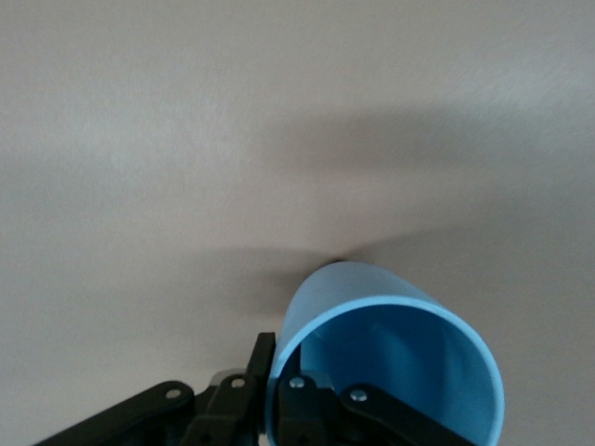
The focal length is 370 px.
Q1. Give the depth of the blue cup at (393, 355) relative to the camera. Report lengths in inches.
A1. 7.8

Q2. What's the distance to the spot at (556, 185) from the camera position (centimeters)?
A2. 20.5

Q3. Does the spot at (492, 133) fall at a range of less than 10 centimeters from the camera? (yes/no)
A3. No

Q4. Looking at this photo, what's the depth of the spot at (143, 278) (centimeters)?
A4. 21.7

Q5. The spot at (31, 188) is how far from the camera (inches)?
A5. 8.1

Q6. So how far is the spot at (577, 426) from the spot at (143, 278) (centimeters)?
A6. 29.3

